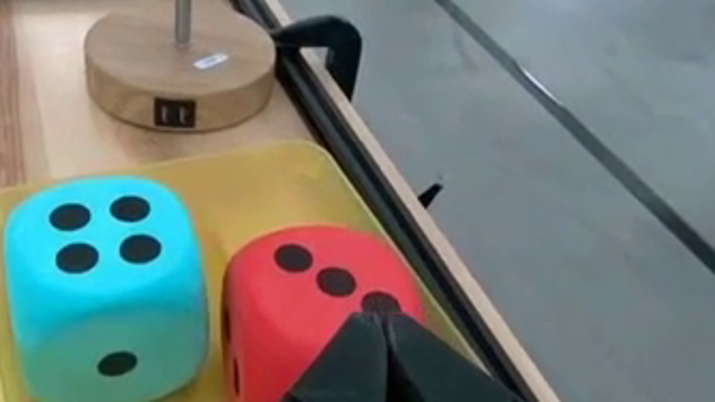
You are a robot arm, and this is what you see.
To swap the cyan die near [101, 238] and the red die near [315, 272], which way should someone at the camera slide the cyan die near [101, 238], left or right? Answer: Right.
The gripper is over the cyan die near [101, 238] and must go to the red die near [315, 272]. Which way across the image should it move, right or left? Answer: Right.
